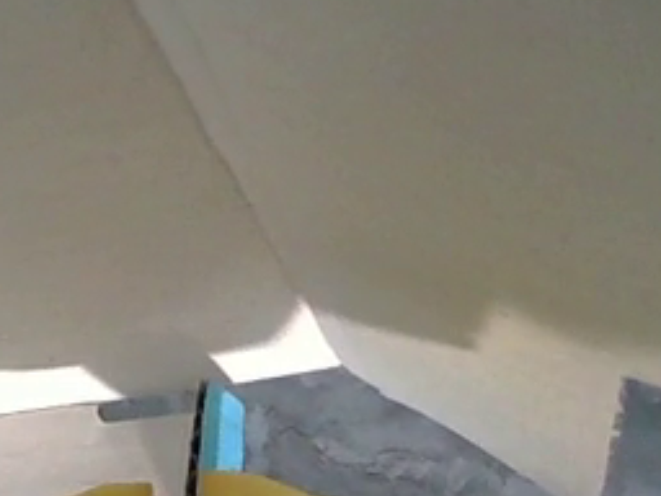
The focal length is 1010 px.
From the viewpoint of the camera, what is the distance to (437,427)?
22.1 centimetres

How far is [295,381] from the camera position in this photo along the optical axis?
0.758ft

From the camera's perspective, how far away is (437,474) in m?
0.220

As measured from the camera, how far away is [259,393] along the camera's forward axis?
9.14 inches

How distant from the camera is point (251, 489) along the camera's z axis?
89 millimetres
